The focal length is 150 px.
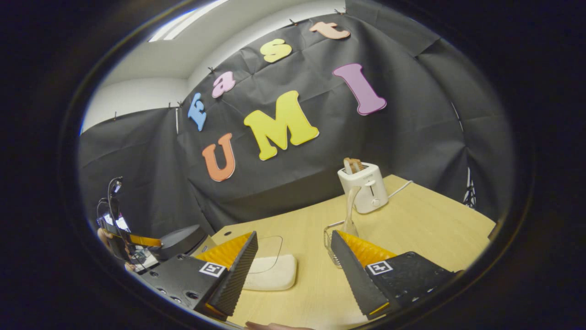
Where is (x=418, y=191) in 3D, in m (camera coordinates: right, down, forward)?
(0.458, 0.051, 0.397)

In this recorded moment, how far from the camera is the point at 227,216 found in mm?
1027

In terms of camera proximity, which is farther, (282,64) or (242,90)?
(242,90)

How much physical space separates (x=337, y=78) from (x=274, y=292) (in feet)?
3.109

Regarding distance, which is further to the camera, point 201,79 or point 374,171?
point 201,79

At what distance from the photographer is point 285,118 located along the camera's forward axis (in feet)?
2.336

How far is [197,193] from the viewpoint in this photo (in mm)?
1084

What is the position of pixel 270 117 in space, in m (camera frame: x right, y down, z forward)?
(-0.111, -0.372, 0.744)

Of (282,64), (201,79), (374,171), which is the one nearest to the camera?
(374,171)

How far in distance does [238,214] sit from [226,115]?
764mm

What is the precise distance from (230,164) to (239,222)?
1.552 ft

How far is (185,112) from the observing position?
3.265 ft

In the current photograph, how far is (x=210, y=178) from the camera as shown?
99.5 centimetres

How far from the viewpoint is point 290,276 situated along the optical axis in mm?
281

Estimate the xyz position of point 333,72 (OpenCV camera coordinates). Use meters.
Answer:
(0.209, -0.595, 0.552)

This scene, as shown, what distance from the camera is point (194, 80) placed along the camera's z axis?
3.288 feet

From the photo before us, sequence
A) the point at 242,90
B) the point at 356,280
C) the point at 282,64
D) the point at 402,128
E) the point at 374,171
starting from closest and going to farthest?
the point at 356,280 < the point at 374,171 < the point at 402,128 < the point at 282,64 < the point at 242,90

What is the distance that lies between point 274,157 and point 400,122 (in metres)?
0.681

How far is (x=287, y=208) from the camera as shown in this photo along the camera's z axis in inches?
33.09

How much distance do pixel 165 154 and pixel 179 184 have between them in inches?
12.94

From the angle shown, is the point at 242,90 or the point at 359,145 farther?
the point at 242,90

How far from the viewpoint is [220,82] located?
81.0cm

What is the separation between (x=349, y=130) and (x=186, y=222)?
1.361 metres
